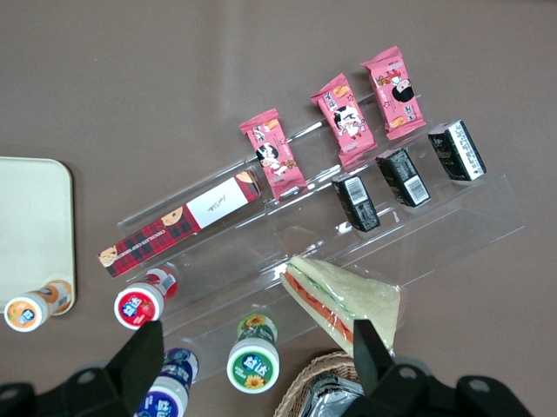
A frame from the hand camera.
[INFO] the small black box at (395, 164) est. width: 3.8 cm
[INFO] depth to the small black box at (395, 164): 40.7 cm
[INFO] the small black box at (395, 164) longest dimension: 7.7 cm
